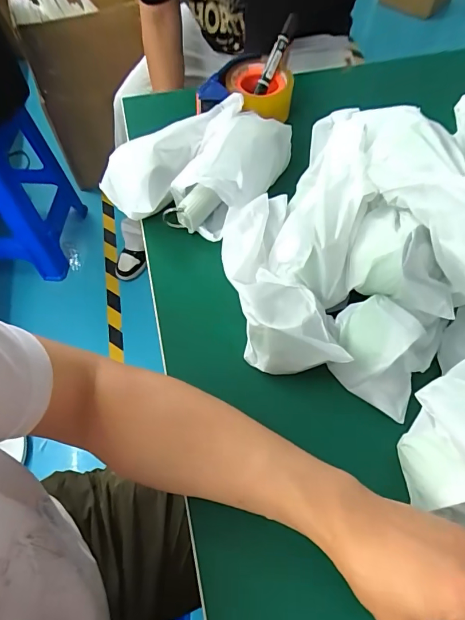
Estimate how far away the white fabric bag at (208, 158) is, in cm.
51.2
